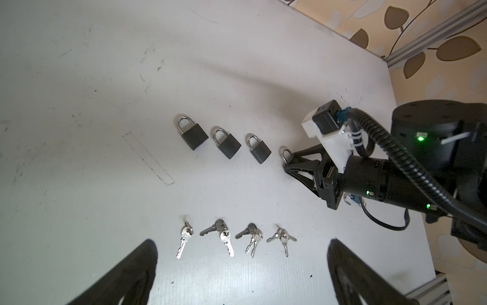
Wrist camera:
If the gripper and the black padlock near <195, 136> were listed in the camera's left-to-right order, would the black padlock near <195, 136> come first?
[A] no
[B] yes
[B] yes
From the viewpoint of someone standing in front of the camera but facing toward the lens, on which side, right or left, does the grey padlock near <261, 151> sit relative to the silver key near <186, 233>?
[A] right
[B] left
[B] left
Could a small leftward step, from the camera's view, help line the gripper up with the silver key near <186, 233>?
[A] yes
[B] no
[A] yes
